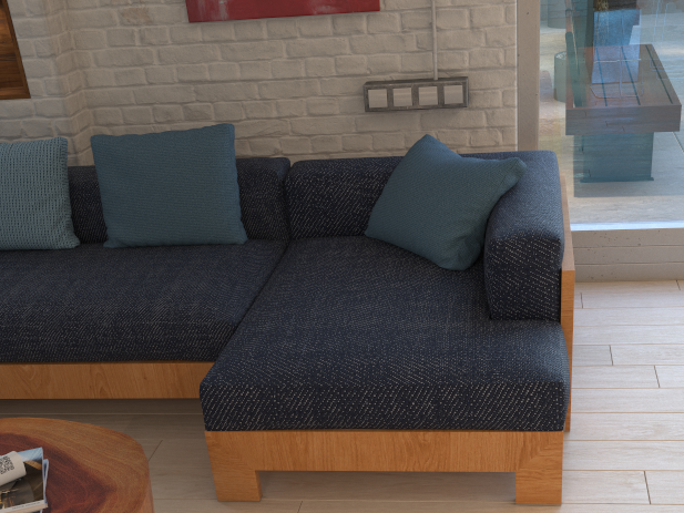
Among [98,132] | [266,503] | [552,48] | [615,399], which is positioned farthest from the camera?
[98,132]

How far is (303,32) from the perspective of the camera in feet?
13.1

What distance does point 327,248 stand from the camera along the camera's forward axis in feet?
11.6

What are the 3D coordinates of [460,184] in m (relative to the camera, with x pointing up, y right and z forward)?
(0.23, 0.39, 3.27)

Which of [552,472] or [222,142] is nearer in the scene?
[552,472]

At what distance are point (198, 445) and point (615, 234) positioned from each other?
78.4 inches

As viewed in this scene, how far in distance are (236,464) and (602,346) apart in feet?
5.02

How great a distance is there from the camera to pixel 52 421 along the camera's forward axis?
94.0 inches

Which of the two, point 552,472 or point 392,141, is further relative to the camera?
point 392,141

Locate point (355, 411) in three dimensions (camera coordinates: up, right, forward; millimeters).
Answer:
(-412, 34, 2580)

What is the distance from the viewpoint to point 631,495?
2602 millimetres

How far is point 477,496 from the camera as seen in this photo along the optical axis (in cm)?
267

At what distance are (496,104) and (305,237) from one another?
916 mm

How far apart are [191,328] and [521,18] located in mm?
1772

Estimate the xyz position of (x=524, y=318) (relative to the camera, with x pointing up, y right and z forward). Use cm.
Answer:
(-18, 54, 287)

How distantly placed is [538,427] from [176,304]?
1268 millimetres

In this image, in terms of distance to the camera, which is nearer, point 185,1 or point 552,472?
point 552,472

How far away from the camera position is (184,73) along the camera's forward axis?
13.5 feet

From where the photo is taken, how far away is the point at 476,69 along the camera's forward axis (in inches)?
154

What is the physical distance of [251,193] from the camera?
3.74 m

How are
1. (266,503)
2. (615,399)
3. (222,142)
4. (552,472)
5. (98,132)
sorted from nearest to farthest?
(552,472), (266,503), (615,399), (222,142), (98,132)

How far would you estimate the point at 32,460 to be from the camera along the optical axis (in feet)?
6.95

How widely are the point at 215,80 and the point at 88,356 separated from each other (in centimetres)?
140
